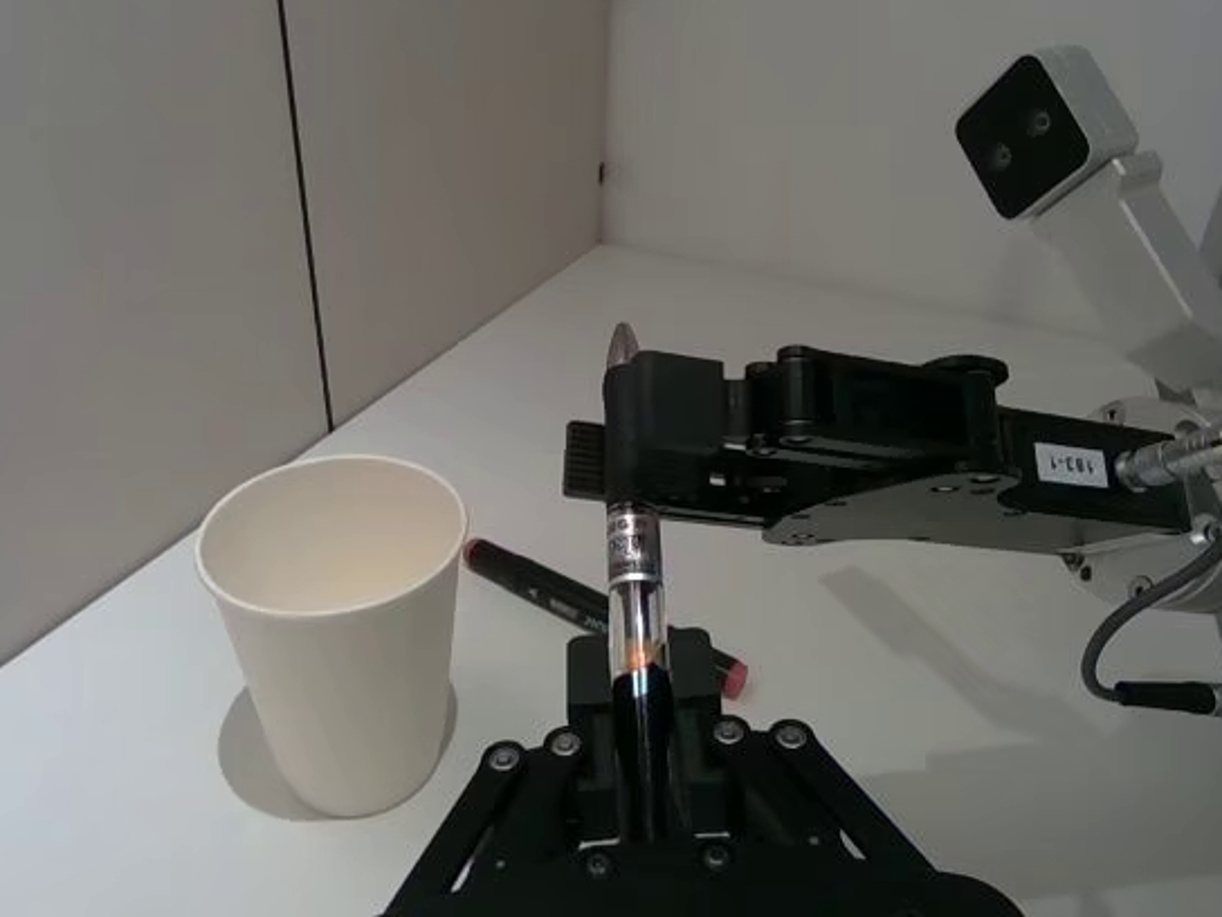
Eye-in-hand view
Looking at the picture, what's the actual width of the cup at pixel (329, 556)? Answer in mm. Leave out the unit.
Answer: 77
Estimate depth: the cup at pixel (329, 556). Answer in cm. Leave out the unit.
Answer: 34.7
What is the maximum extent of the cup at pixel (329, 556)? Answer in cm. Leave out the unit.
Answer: 12.9
